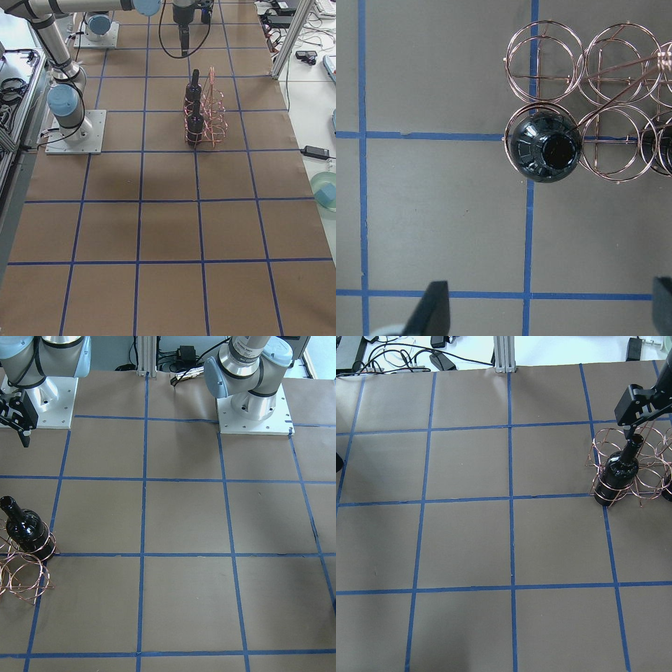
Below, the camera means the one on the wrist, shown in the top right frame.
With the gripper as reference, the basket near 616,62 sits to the right.
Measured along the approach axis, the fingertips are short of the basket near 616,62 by 13 inches.
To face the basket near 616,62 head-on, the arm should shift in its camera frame up.
